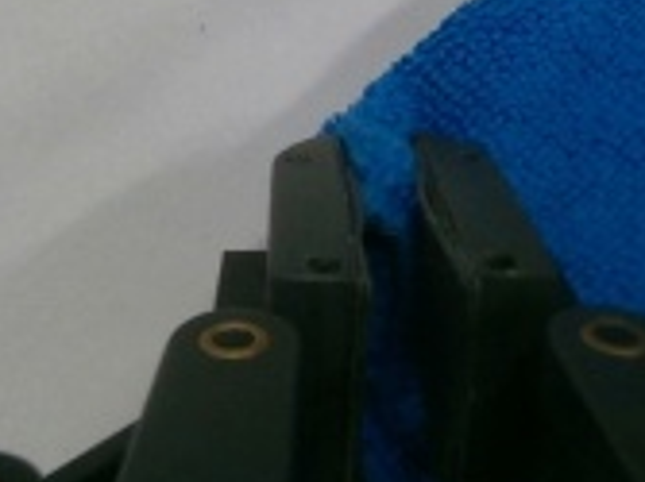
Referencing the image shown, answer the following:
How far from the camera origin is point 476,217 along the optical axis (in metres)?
0.081

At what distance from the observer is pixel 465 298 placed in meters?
0.073

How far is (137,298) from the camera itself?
0.109m

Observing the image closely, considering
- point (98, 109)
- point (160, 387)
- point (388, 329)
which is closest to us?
point (160, 387)

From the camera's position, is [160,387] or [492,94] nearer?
[160,387]

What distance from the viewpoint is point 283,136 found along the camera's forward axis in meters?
0.121

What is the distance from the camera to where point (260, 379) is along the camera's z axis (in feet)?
0.210

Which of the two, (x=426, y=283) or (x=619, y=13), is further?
(x=619, y=13)

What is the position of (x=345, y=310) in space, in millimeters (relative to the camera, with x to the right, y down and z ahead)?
(2, 6, 74)

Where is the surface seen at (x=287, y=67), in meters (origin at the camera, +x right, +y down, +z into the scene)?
(-0.005, -0.026, 0.125)

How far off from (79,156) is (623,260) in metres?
0.071

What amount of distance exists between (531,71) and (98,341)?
6.3cm

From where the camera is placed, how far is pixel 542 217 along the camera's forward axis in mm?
99

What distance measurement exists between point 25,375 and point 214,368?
48 mm

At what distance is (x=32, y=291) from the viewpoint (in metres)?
0.107

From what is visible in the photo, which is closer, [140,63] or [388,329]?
[388,329]

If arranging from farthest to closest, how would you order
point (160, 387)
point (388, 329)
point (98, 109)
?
point (98, 109) > point (388, 329) > point (160, 387)

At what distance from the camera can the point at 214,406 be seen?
61 millimetres

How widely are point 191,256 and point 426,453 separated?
4.2 cm

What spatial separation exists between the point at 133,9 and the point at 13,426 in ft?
0.203

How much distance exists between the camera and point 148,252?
11.1 cm

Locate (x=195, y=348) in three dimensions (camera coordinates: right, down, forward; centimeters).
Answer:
(-1.0, 0.8, 6.8)

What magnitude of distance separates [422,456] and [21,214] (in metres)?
0.060
